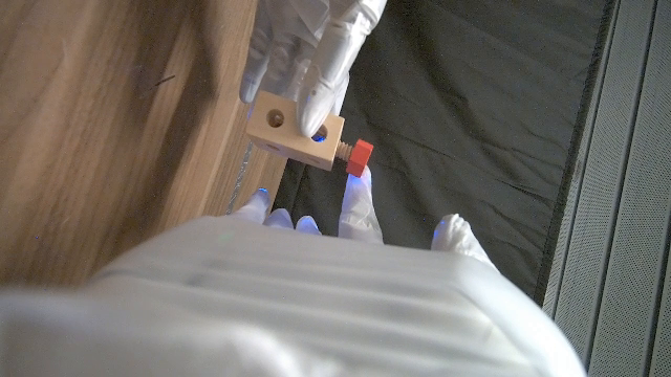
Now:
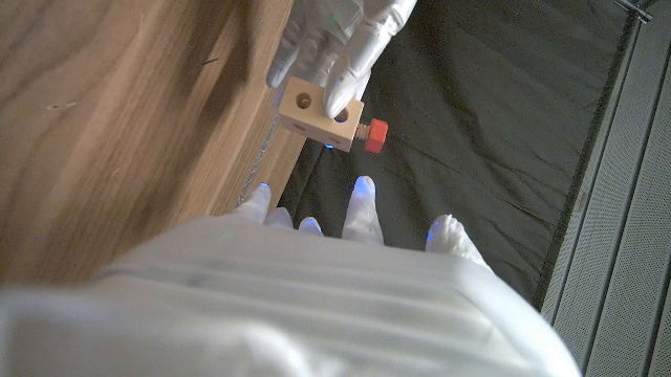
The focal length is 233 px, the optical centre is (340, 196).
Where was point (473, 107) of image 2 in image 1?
[461, 89]
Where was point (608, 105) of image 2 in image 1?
[598, 71]
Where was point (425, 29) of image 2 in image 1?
[404, 13]
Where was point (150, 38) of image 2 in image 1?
[81, 65]
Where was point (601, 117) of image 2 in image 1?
[592, 85]
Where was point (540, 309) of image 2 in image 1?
[546, 286]
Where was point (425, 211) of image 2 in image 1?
[422, 202]
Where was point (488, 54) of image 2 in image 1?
[471, 33]
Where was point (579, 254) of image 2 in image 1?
[579, 224]
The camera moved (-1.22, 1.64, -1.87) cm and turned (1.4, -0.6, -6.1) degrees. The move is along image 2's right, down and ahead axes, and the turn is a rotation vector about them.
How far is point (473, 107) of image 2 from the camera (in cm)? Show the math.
Same point in image 1: (461, 89)
Lens distortion: small, but non-square pixels can throw off triangulation
Depth by eye ≈ 72.4 cm
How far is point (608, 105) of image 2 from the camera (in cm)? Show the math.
Same point in image 1: (598, 71)
Lens distortion: small, but non-square pixels can throw off triangulation
Depth by eye ≈ 75.6 cm
